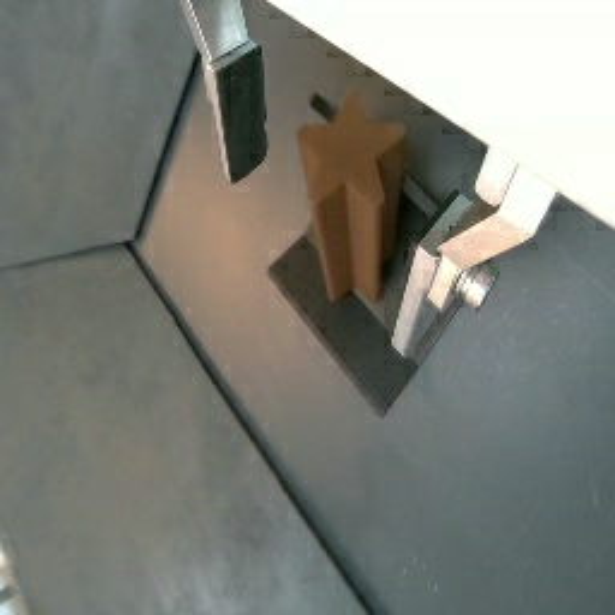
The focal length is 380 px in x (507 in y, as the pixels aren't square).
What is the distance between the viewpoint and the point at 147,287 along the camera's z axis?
16.14 inches

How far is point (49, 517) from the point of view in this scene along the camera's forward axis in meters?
0.329

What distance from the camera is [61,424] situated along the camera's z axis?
0.356m

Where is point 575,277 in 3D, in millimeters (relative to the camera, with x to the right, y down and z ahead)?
(166, -14, 224)

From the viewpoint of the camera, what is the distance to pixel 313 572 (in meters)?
0.315

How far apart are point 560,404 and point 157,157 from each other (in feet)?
1.248

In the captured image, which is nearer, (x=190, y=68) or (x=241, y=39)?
(x=241, y=39)

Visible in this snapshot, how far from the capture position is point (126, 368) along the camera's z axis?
1.235ft

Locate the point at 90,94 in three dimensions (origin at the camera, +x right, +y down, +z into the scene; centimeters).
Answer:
(-20.0, -15.2, 35.3)

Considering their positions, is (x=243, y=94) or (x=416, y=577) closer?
(x=243, y=94)

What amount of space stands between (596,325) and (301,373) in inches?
8.24

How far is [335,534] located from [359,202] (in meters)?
0.238

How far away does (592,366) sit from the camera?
0.224 meters

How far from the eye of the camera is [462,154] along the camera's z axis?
250 mm

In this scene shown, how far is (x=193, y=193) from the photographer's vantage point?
0.374 meters

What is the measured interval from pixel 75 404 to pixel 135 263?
0.128m

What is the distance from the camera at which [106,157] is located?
37.8 cm

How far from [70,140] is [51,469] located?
0.238 m

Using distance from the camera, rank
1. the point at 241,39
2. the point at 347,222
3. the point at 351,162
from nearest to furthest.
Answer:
the point at 241,39, the point at 351,162, the point at 347,222

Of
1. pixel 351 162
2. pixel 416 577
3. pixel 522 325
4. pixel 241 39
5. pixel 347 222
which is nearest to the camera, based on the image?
pixel 241 39

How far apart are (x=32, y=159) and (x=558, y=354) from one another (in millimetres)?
472

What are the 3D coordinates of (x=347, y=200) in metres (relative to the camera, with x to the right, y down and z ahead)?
(0.023, -0.040, 0.187)

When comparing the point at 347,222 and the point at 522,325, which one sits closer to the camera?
the point at 347,222
